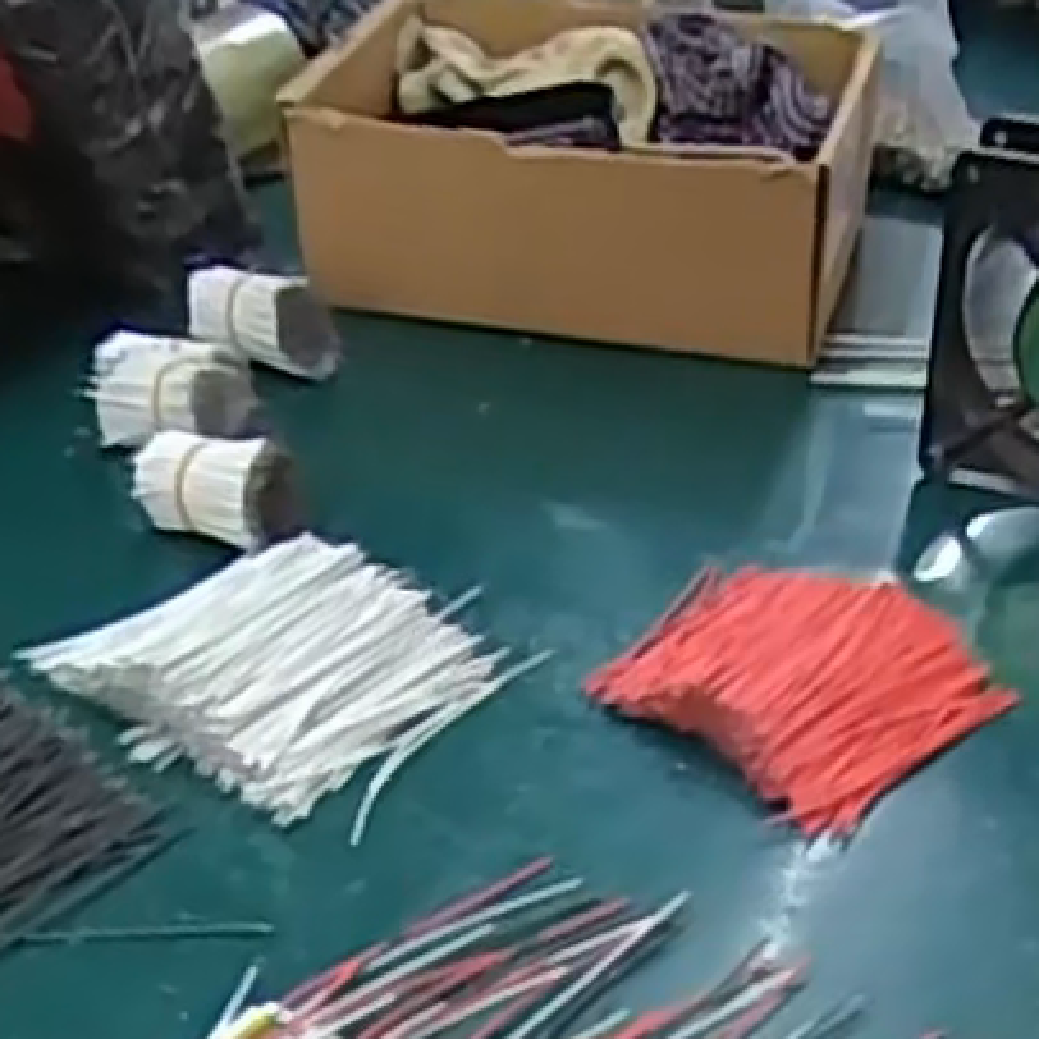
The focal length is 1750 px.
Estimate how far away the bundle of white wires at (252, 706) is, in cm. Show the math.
Edges: (22, 656), (543, 659)
Actual size ~ 15.4 cm
Size in pixels = sqrt((543 - 22)**2 + (659 - 656)**2) = 521 px
Depth = focal length * actual size / size in pixels = 1750 * 15.4 / 521 = 51.7 cm
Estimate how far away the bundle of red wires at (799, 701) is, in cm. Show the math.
Edges: (587, 684), (1013, 704)
Actual size ~ 12.7 cm
Size in pixels = sqrt((1013 - 587)**2 + (704 - 684)**2) = 426 px
Depth = focal length * actual size / size in pixels = 1750 * 12.7 / 426 = 52.2 cm
